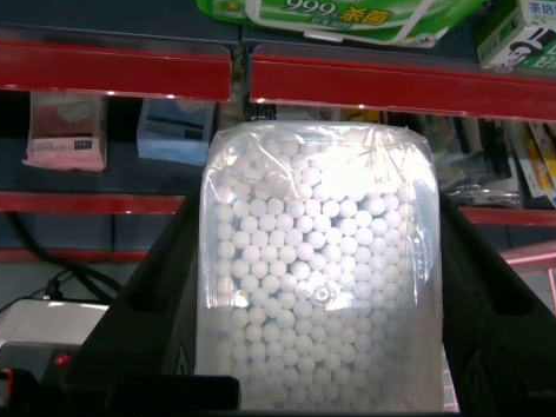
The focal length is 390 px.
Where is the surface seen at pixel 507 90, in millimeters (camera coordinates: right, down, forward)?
(192, -99, 321)

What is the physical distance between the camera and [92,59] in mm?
284

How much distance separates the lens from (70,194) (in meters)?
0.661

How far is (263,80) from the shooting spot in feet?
0.976

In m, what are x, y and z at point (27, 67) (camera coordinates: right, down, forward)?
(-0.184, -0.104, 0.285)

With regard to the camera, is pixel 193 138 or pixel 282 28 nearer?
pixel 282 28

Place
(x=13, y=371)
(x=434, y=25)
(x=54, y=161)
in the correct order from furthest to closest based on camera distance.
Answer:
(x=13, y=371) > (x=54, y=161) > (x=434, y=25)

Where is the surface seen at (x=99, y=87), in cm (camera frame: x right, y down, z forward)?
(-13.8, -9.3, 29.9)

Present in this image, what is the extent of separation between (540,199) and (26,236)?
3.948 feet

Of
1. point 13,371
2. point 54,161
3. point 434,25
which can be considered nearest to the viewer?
point 434,25

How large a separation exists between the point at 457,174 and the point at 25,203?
2.528ft

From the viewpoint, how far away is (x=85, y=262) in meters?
1.087

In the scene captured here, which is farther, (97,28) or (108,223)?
(108,223)

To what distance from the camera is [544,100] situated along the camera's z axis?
331mm

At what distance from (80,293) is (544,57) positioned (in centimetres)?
117.6

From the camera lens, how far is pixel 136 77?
0.295 meters

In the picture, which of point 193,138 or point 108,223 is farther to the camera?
point 108,223

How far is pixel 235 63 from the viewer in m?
0.298

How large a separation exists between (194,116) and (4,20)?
1.285ft

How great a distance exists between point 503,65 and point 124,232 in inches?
37.59

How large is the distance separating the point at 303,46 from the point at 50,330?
37.27 inches

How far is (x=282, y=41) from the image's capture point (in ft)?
0.933

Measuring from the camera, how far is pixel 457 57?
302mm
